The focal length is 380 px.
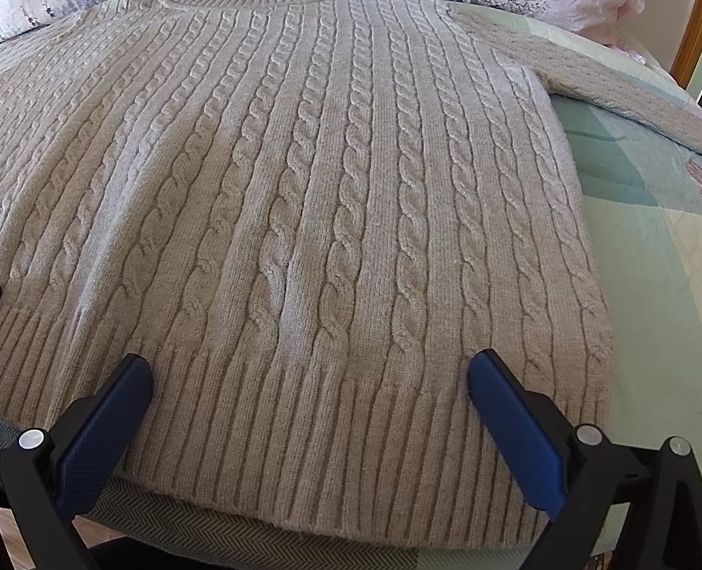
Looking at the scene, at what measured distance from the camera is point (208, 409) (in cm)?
8.7

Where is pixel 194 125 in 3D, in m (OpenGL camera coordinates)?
(-0.064, 0.065, -0.137)

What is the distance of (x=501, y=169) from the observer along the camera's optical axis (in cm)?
14.5

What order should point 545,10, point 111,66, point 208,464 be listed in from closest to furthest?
point 208,464, point 111,66, point 545,10

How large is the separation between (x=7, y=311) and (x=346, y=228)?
0.119m

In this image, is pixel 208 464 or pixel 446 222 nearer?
pixel 208 464

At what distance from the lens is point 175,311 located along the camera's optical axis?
99 millimetres

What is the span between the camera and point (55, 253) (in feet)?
0.327

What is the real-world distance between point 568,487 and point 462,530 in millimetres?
37

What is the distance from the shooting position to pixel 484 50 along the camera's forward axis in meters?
0.211

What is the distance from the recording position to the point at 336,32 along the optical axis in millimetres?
201

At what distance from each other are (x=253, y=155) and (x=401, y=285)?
7.3 cm

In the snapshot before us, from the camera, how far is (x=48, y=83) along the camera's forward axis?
0.159 metres

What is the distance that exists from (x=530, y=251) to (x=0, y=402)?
178mm

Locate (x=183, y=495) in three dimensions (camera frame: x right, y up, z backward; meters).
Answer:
(-0.038, -0.052, -0.075)

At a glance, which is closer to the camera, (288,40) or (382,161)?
(382,161)

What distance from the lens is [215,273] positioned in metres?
0.106

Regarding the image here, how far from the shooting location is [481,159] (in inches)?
5.75

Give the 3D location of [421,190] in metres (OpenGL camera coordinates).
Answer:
(0.025, 0.033, -0.132)

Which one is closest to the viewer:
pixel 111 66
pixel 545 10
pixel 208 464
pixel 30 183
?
pixel 208 464

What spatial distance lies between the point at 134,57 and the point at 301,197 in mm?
165

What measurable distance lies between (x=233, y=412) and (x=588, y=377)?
103 millimetres

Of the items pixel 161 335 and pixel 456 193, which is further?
pixel 456 193
